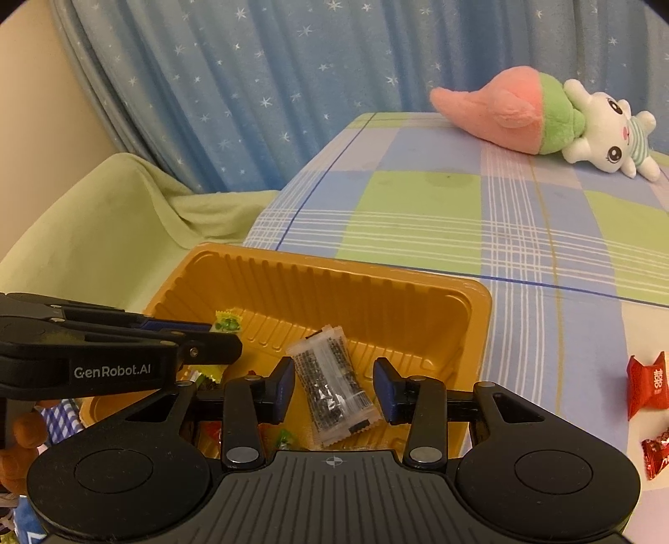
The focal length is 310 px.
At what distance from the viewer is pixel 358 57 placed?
0.542 meters

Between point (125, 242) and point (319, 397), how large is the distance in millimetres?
1028

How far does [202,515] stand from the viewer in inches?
1.52

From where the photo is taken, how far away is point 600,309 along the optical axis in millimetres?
201

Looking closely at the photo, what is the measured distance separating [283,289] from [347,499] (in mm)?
220

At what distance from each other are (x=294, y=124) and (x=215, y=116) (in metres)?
0.298

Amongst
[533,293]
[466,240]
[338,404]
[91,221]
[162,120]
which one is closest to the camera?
[338,404]

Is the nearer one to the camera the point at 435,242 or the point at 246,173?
the point at 435,242

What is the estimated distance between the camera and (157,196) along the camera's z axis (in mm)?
964

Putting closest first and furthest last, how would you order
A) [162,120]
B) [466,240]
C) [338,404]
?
1. [338,404]
2. [466,240]
3. [162,120]

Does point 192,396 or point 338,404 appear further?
point 338,404

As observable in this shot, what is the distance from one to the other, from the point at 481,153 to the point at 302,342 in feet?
1.223

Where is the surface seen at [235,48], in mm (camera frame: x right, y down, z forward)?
(-243, -597, 575)

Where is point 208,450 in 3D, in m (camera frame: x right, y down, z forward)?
(-0.090, 0.116, 0.192)

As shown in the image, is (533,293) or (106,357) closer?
(106,357)

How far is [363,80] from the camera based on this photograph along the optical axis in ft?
1.923

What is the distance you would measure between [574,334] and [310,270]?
223 mm

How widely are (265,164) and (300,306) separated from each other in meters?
0.839

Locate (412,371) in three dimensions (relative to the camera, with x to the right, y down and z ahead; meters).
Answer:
(0.059, 0.061, 0.222)

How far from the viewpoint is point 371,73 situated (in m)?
0.562

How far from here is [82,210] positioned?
0.763 meters

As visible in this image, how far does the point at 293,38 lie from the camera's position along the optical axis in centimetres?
54.7

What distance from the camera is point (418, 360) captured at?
22.7 centimetres
